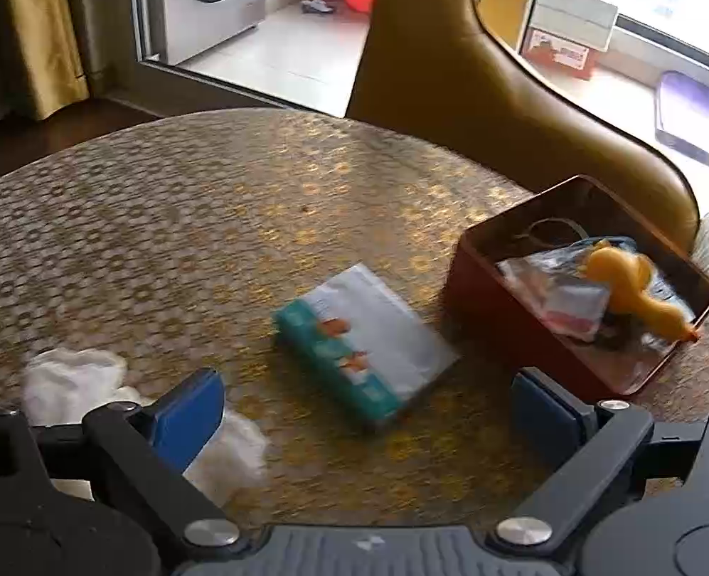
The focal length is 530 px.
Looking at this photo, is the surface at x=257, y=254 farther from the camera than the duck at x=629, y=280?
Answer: Yes.
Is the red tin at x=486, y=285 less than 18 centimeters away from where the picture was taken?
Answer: No.
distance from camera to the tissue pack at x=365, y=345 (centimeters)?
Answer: 37.5
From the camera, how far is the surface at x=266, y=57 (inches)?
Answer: 73.2
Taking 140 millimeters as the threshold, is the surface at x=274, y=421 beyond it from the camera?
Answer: Yes.
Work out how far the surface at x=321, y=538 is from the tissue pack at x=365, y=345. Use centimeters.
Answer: 31.7
